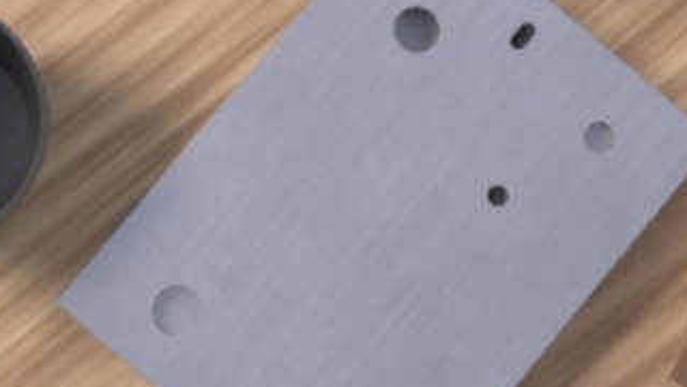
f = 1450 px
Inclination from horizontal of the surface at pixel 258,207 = 0°
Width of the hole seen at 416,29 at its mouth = 0.5 inches
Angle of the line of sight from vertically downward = 6°
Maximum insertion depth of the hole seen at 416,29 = 0.6 inches
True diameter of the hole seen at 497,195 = 0.2 inches
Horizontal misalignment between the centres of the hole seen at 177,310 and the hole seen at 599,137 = 4.8 inches
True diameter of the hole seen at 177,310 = 0.5 inches
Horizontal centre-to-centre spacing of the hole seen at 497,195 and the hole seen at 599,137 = 1.2 inches
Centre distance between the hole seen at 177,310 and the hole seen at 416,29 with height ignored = 3.8 inches
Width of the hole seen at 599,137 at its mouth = 0.3 inches
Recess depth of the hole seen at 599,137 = 0.2 inches
